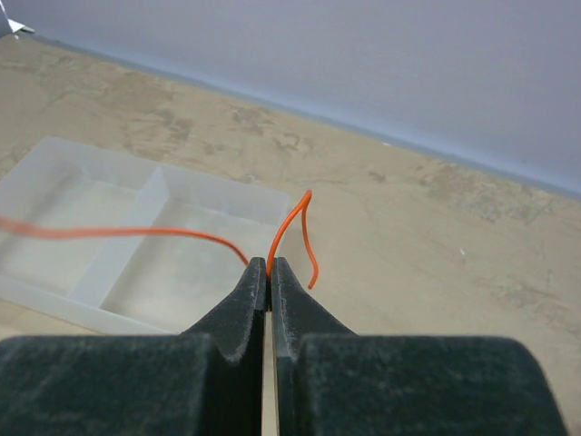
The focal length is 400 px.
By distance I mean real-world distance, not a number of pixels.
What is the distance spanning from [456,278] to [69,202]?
43.7cm

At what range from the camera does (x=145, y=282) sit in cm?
38.5

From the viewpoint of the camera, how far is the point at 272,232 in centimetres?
43.5

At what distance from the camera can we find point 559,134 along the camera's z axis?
0.49 metres

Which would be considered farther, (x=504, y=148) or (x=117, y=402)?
(x=504, y=148)

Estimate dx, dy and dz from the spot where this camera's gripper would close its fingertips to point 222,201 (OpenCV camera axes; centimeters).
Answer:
(-6.6, -3.6, 28.2)

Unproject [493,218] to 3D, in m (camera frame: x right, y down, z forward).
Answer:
(0.238, 0.001, 0.473)

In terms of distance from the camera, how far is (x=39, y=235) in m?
0.41

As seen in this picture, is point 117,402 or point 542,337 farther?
point 542,337

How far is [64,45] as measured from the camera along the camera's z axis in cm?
68.5

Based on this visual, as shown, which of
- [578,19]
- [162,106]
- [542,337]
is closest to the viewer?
[542,337]

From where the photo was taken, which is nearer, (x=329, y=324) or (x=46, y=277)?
(x=329, y=324)

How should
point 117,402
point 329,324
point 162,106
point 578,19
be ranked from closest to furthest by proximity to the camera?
point 117,402, point 329,324, point 578,19, point 162,106

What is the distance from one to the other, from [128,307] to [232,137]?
27.0 cm

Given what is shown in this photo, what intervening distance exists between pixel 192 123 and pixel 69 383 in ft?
1.82

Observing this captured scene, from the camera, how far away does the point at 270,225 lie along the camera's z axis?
44.1cm

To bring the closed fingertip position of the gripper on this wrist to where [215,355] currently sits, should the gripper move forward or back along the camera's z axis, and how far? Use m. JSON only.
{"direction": "back", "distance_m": 0.112}

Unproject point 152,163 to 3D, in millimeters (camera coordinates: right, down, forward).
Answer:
(-147, -59, 415)

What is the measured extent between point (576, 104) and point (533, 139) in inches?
2.34

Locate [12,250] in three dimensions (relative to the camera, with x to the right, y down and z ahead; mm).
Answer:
(-294, 34, 399)

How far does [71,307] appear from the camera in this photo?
1.045ft

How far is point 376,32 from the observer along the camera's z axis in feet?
1.61

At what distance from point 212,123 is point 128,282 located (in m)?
0.27

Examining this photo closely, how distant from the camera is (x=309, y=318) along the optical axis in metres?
0.09

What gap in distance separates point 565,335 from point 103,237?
0.47 metres

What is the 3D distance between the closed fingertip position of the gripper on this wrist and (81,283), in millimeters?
250

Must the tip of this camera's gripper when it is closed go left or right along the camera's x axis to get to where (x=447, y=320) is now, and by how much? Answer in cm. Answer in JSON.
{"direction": "right", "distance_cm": 15.9}
